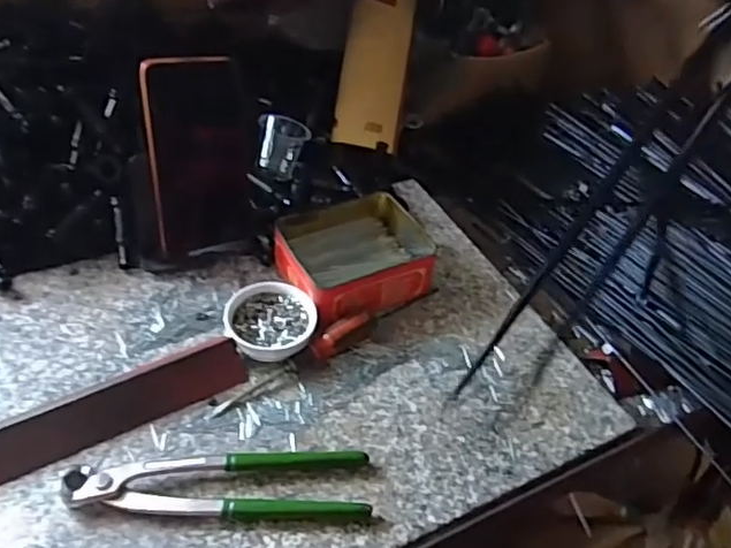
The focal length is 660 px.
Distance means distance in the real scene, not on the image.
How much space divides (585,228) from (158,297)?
423 millimetres

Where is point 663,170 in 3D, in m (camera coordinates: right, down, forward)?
(0.296, -0.102, 0.651)

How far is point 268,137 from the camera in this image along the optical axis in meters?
0.637

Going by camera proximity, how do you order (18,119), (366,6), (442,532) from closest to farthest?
1. (442,532)
2. (18,119)
3. (366,6)

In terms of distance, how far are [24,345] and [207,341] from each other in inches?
5.66

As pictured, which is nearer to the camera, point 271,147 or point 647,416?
point 647,416

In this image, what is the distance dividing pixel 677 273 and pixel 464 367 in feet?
0.758

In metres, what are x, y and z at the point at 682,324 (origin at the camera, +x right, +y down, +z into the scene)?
(0.283, 0.045, 0.588)

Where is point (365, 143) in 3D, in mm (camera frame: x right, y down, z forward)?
(0, -149, 754)

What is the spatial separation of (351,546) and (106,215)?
1.204 ft

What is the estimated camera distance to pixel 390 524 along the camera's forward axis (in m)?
0.449

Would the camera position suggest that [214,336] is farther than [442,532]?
Yes

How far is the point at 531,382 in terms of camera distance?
21.61 inches

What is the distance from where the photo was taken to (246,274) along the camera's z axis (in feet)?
2.017

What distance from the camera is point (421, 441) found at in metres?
0.499

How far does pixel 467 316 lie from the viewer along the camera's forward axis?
0.598 meters

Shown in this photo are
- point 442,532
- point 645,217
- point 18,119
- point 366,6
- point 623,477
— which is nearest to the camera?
point 442,532

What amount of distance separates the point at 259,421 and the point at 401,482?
0.115 m

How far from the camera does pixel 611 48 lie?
0.820 meters

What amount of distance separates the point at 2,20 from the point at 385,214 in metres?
0.399

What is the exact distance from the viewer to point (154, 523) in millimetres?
436

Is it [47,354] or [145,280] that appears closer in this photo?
[47,354]

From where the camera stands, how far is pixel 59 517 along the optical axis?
1.420ft
